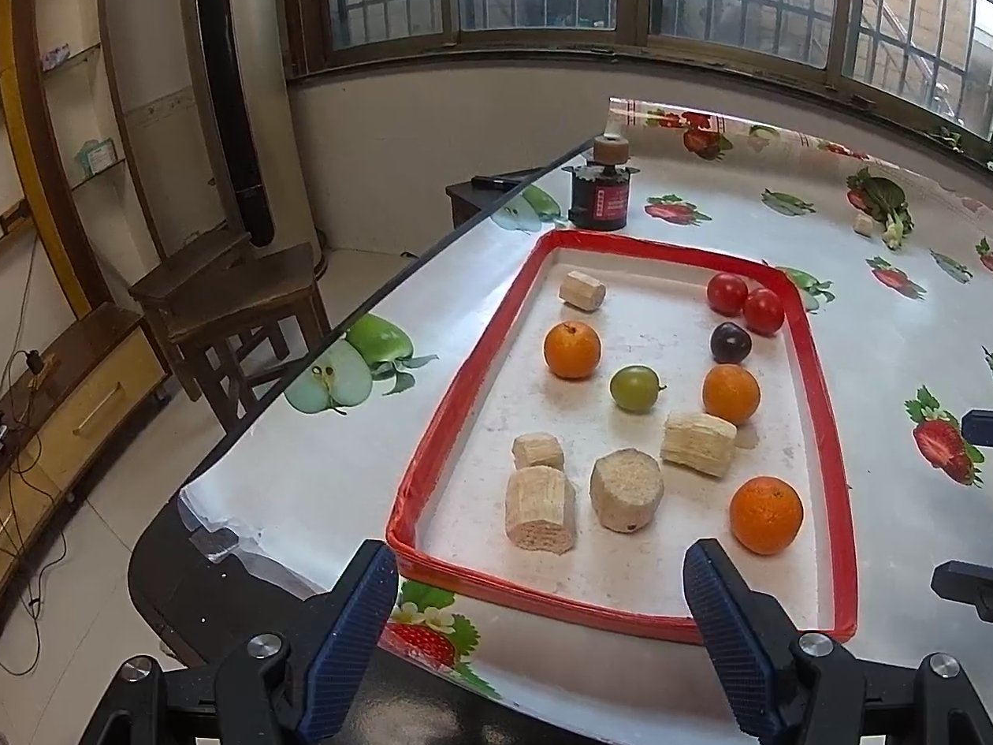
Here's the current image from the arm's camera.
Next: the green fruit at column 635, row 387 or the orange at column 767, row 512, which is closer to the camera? orange
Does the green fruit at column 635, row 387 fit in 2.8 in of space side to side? Yes
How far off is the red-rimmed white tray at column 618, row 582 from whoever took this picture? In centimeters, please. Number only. 20.3
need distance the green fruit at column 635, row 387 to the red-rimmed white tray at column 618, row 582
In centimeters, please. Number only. 10.9
